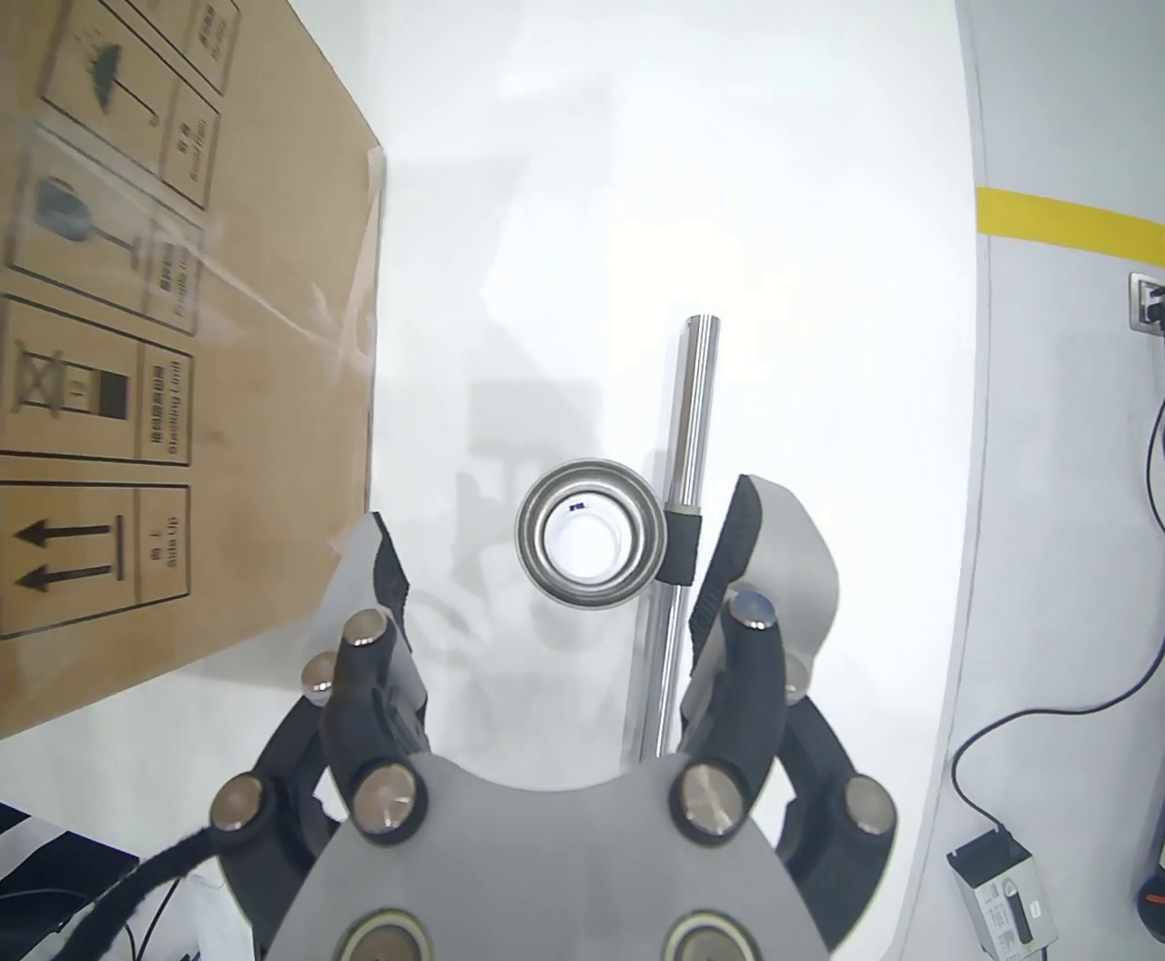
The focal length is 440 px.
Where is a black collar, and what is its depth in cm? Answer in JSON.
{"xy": [682, 547], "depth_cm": 19.6}
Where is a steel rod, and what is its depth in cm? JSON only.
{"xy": [693, 409], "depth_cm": 19.8}
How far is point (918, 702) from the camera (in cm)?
20.0
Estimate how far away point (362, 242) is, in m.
0.21
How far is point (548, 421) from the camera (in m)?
0.22
